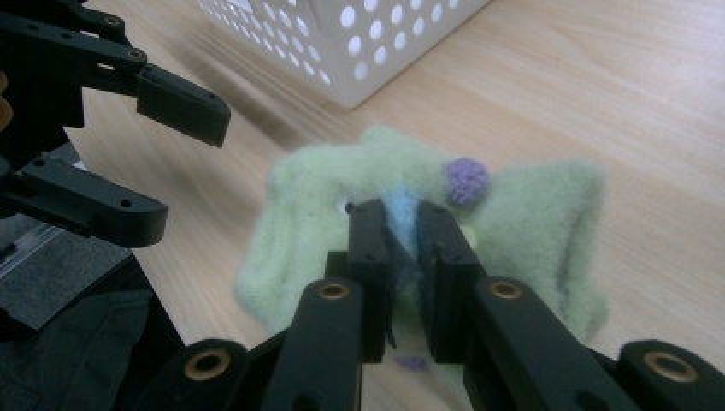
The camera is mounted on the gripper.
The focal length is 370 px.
What's the depth to the sock at (532, 213)? Answer in a sentence.
The sock at (532, 213) sits about 11 cm away.
Pick the farther one: the point at (106, 201) or the basket at (377, 41). Tell me briefly.
the basket at (377, 41)
Find the distance between the point at (506, 309) and the camera. Tell me briefly.
7 cm, roughly.
How far is the point at (630, 250) from me, looking through this camera? Answer in a sentence.
It's about 14 cm away.
Which object, the small purple pom-pom at (465, 180) or the point at (501, 156), has more distance to the camera? Answer in a sentence.
The farther one is the point at (501, 156).
The small purple pom-pom at (465, 180) is how far from the point at (630, 250)? Tell me briefly.
8 cm or so.
Estimate how far the point at (501, 156) lies from the basket at (377, 41) in the physical scene. Answer in a sentence.
They're about 9 cm apart.
How far does the point at (708, 170) lie from the point of view of this shot? Tell me briefly.
15 cm or so.
